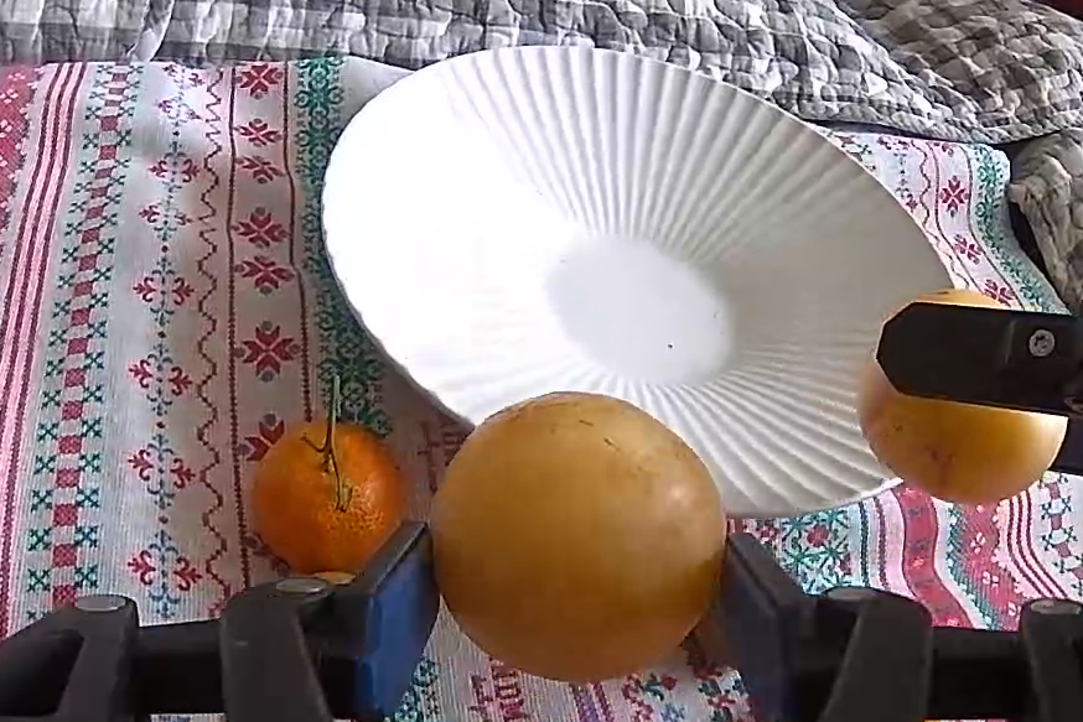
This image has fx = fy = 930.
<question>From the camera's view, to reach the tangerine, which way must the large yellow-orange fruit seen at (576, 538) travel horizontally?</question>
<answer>left</answer>
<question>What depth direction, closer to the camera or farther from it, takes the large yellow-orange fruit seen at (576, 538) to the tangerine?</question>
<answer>farther</answer>
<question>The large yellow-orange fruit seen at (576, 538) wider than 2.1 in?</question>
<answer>no</answer>
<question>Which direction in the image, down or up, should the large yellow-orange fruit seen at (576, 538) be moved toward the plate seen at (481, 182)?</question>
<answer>up</answer>
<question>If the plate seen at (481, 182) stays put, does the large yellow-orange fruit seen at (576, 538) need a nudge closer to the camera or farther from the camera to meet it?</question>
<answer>farther</answer>
